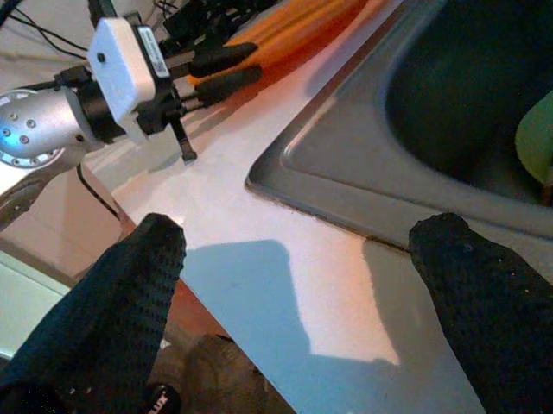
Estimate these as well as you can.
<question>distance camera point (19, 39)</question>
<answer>58cm</answer>
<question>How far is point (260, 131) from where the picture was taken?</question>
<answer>28cm</answer>
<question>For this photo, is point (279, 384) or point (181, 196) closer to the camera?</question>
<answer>point (279, 384)</answer>
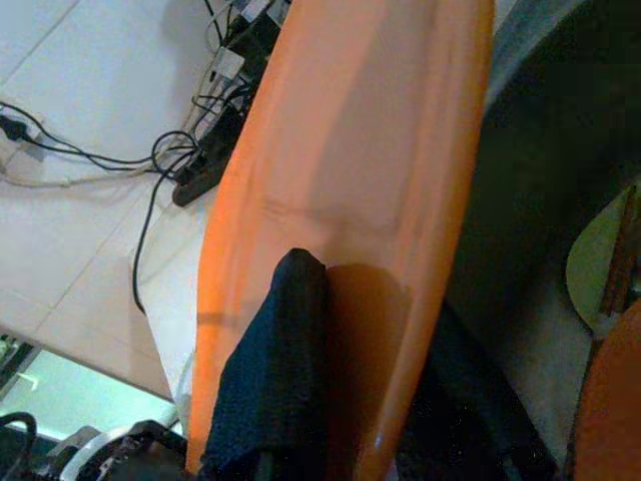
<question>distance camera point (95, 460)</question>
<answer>22cm</answer>
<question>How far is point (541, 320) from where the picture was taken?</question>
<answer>33cm</answer>
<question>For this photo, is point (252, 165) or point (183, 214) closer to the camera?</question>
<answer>point (252, 165)</answer>
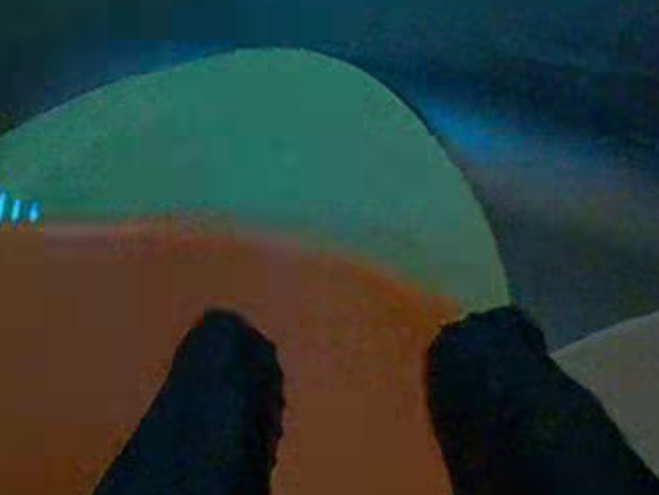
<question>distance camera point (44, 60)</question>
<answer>34cm</answer>
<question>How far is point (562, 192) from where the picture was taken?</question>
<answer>34cm</answer>
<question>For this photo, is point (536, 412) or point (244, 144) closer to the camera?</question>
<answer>point (536, 412)</answer>
